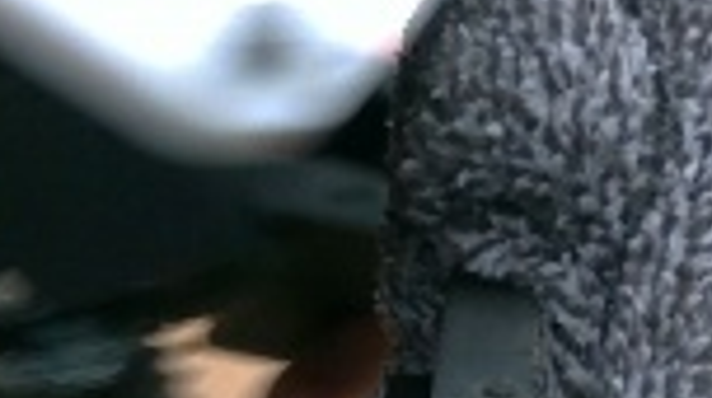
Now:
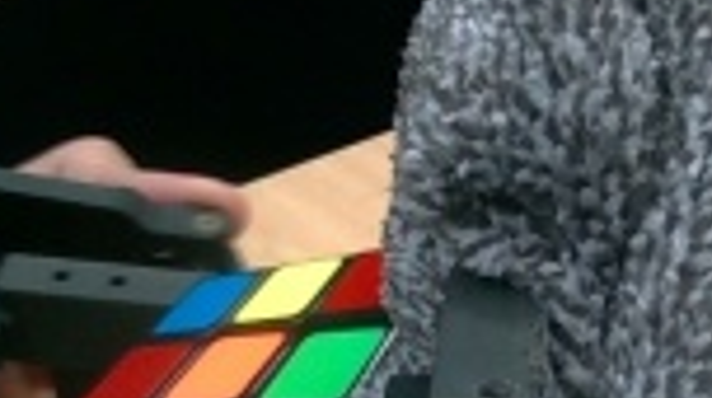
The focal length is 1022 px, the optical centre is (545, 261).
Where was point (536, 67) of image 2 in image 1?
moved
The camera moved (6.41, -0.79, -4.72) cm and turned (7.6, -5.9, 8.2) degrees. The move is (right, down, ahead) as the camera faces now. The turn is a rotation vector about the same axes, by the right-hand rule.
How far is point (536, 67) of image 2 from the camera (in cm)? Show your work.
Same point in image 1: it moved, so can't triangulate
Depth: about 8.6 cm
